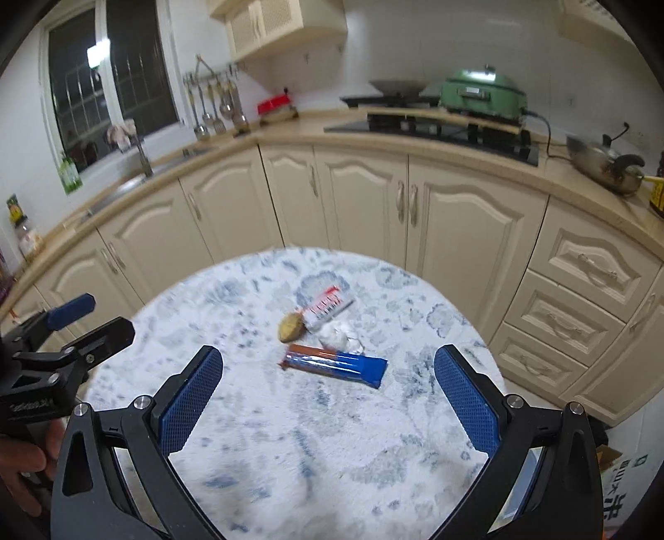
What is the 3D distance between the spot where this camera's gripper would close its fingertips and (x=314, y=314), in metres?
0.189

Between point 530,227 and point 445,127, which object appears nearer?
point 530,227

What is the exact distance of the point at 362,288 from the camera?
1.152 ft

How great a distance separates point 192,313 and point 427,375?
339 mm

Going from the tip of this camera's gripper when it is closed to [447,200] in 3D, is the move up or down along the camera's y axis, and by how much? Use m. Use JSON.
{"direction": "up", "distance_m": 0.243}

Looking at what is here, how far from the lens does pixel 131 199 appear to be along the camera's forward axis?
83.4cm

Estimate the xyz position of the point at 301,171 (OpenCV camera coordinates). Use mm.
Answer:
(-107, -437, 1045)

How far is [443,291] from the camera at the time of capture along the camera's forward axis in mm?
852

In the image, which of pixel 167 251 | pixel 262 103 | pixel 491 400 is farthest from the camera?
pixel 262 103

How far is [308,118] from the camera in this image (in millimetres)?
1388

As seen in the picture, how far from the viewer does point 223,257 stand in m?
1.296

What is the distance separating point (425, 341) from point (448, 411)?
0.089m

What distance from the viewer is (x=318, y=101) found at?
1.420 meters

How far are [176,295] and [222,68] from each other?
1.742 m

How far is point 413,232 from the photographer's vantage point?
2.668 ft

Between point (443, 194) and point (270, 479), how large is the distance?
2.424 feet

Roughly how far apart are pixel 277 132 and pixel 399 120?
0.618 metres

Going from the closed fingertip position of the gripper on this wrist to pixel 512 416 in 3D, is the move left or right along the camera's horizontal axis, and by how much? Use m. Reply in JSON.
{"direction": "right", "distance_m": 0.058}

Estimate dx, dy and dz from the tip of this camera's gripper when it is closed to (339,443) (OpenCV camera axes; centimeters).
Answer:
(1.1, 12.3, 7.1)

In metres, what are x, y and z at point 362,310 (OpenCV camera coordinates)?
(0.046, 0.047, 0.323)

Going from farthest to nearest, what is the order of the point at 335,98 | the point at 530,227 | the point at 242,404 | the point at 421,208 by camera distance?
the point at 335,98 > the point at 421,208 > the point at 530,227 > the point at 242,404

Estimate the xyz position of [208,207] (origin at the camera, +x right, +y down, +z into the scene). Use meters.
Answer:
(-0.570, -0.315, 1.124)

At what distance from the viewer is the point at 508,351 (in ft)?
2.439

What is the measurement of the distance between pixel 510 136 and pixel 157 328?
1018mm

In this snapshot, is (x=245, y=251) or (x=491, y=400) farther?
(x=245, y=251)

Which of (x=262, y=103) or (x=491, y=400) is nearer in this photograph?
(x=491, y=400)

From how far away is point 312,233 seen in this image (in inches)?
49.57
